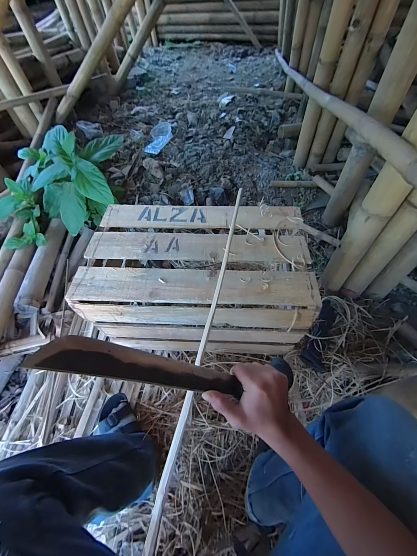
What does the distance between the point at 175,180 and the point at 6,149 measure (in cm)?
103.4

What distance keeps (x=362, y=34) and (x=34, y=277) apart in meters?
1.661

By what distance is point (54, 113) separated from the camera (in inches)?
56.34

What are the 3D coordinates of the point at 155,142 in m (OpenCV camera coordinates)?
(-0.364, -0.935, 1.573)

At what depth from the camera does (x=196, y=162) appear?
4.873 ft

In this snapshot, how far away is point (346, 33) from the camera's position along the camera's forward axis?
970mm

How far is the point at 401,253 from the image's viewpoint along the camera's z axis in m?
0.725

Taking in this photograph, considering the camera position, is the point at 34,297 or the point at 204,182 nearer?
the point at 34,297

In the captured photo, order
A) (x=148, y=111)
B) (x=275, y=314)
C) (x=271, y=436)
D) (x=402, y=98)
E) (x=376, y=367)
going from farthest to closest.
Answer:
(x=148, y=111) > (x=402, y=98) > (x=376, y=367) > (x=275, y=314) > (x=271, y=436)

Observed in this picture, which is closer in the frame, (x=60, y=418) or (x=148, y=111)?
(x=60, y=418)

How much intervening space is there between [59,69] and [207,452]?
8.247ft

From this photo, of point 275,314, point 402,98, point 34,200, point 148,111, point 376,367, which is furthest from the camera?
point 148,111

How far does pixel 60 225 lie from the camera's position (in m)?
1.022

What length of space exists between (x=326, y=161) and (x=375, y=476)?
5.018 feet

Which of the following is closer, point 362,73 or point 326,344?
point 326,344

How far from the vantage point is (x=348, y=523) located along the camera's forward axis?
0.265 meters

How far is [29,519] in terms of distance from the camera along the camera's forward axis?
0.981 feet

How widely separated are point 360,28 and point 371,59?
0.137 metres

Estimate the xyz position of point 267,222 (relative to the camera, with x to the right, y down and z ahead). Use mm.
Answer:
(168, -156, 645)

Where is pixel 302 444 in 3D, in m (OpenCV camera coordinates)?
(0.131, 0.233, 0.319)

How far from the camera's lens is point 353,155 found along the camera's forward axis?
3.074ft

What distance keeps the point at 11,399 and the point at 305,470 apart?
93.7 centimetres

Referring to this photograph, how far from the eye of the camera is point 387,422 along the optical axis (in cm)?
34.3
